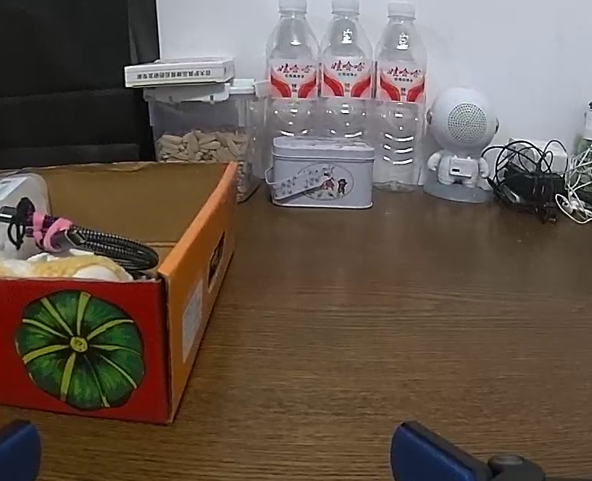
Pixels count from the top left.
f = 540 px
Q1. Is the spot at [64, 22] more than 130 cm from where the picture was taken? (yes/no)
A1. no

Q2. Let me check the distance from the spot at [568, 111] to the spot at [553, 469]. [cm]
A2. 58.5 cm

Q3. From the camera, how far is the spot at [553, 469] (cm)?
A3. 20.0 cm

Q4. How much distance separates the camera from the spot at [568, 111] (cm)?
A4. 64.9 cm

